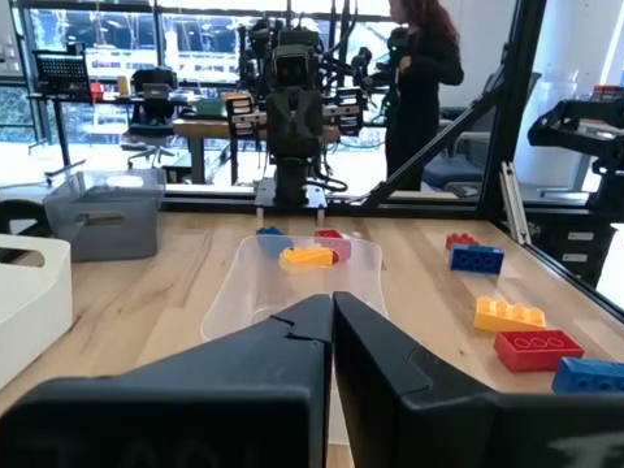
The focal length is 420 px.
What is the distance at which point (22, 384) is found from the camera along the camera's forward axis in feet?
1.07

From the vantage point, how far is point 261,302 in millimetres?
472

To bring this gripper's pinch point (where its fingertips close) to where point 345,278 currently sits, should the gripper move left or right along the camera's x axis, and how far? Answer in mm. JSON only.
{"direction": "right", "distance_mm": 37}

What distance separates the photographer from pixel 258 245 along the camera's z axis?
2.048ft

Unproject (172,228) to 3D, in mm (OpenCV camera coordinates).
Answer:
(-228, -10, 674)

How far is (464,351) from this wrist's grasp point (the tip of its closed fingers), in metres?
0.35

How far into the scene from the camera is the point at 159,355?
0.38 meters

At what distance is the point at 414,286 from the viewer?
531mm

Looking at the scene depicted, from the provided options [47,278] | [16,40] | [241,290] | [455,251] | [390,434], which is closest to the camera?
[390,434]

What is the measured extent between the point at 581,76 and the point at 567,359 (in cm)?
426.5

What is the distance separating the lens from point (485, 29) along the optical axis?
3.70 metres

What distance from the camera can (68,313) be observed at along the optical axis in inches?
15.18

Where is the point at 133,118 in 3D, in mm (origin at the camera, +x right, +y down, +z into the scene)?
(-1536, -987, 3531)

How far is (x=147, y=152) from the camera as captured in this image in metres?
3.46

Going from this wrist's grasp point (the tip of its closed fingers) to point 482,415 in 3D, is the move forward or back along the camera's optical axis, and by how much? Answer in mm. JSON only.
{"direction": "back", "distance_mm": 73}

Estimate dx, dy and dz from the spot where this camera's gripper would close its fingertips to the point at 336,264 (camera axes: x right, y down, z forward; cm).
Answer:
(2.7, 2.1, 46.1)

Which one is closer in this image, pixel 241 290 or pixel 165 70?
pixel 241 290

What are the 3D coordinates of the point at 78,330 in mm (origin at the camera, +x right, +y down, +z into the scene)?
(-229, 95, 399)

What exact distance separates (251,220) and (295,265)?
0.20m

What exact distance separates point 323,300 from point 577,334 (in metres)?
0.45

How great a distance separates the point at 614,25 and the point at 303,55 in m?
4.25

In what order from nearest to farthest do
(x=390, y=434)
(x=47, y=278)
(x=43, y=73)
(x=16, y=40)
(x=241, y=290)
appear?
(x=390, y=434)
(x=47, y=278)
(x=241, y=290)
(x=43, y=73)
(x=16, y=40)

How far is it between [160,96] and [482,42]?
2.81 m

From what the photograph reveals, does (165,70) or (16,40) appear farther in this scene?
(16,40)

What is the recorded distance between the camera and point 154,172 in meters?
0.71

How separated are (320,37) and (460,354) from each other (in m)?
0.47
